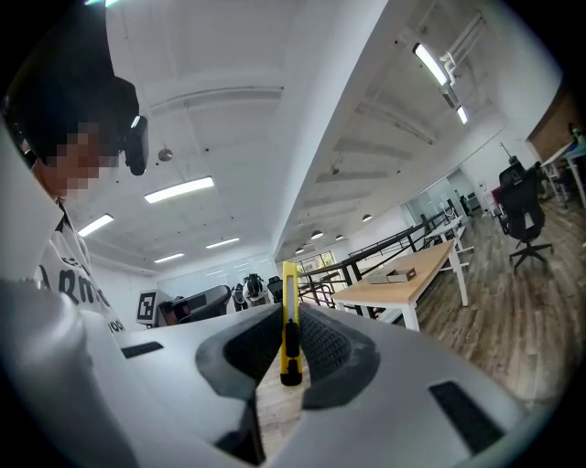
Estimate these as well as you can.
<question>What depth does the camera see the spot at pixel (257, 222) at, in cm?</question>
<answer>The depth is 582.7 cm.</answer>
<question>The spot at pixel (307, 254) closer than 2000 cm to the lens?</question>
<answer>yes</answer>
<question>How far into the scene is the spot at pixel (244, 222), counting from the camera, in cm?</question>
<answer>The spot at pixel (244, 222) sits about 547.4 cm away.</answer>
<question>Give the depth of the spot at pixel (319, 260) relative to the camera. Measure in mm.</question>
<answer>Somewhere near 8725 mm.</answer>
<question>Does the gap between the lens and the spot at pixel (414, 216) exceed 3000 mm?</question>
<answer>yes</answer>
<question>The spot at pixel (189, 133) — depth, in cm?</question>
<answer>That's 166.5 cm.</answer>
